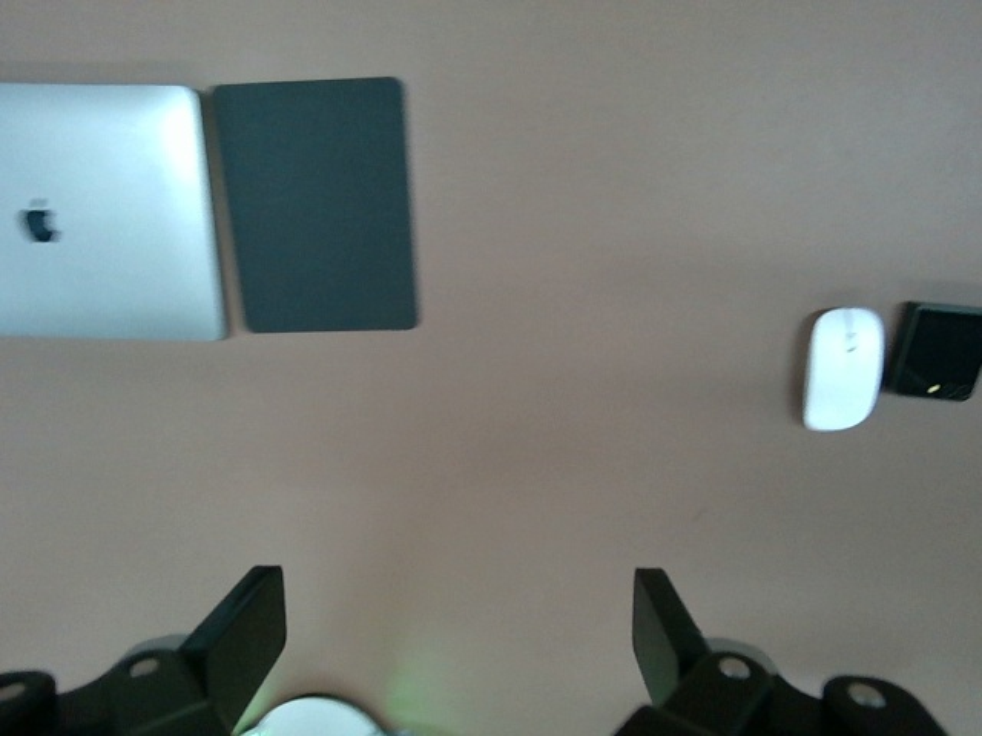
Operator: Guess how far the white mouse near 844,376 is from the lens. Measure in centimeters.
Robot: 51.4 cm
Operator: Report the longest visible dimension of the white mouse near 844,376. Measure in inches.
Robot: 4.3 in
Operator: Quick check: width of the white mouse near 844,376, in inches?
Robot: 2.5 in
